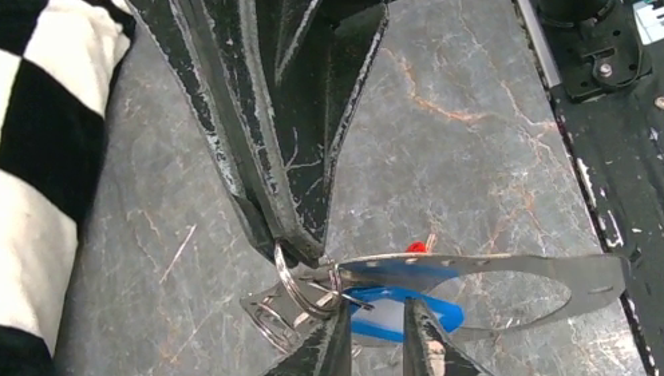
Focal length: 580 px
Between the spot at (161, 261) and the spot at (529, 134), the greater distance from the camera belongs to the spot at (161, 261).
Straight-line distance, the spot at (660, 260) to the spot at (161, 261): 0.466 meters.
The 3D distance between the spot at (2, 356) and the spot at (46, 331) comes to 0.057 meters.
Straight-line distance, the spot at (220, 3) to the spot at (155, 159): 0.599 meters.
